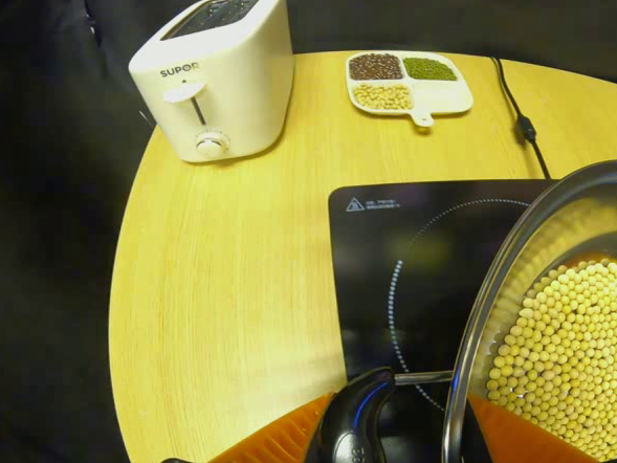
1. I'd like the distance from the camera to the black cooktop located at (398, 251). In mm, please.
235 millimetres
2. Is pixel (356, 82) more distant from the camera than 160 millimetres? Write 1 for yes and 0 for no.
1
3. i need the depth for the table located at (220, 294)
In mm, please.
271 millimetres
